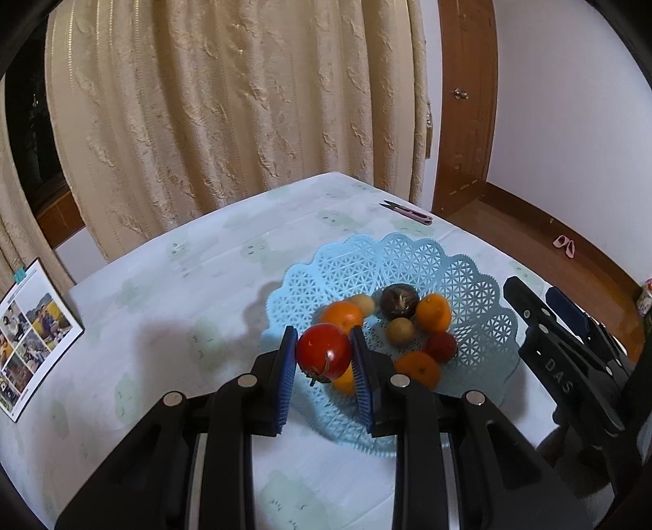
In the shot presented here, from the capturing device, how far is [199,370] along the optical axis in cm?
21.6

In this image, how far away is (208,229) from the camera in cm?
40.1

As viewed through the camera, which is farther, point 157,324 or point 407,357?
point 157,324

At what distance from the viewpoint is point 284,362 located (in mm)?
87

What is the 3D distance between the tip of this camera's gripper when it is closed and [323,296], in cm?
12.1

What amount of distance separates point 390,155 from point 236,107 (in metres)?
0.568

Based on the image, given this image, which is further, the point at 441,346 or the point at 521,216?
the point at 521,216

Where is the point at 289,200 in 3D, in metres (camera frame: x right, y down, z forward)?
(-0.063, -0.129, 0.459)

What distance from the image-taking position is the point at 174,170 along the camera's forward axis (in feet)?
1.799

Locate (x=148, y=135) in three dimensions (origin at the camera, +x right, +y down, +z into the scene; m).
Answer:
(-0.369, -0.282, 0.379)

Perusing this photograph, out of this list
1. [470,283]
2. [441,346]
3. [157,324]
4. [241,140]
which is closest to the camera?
[441,346]

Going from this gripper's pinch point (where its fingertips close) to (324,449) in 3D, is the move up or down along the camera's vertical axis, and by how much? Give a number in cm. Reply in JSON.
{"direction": "down", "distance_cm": 10.5}

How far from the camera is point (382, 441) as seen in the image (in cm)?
12.8

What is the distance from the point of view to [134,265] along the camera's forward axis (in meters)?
0.342

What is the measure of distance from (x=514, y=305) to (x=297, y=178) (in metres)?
0.776

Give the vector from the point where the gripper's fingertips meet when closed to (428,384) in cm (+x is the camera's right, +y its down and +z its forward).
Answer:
(7.9, 5.1, 3.2)

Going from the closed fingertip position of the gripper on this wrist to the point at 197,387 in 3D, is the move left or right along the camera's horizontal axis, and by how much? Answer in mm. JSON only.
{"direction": "left", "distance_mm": 122}

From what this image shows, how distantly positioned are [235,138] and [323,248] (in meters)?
0.529

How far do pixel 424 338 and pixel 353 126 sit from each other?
742mm

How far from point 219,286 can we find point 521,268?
0.426 metres

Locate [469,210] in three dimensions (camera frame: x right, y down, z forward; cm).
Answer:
(125.6, -50.1, 186.0)

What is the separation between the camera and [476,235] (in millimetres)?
1594

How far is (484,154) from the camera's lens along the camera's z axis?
1.671 meters

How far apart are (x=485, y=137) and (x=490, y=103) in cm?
31.8

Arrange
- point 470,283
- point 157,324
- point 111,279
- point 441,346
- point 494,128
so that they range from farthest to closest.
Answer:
point 494,128 → point 111,279 → point 157,324 → point 470,283 → point 441,346

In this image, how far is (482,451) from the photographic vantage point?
1.56 inches
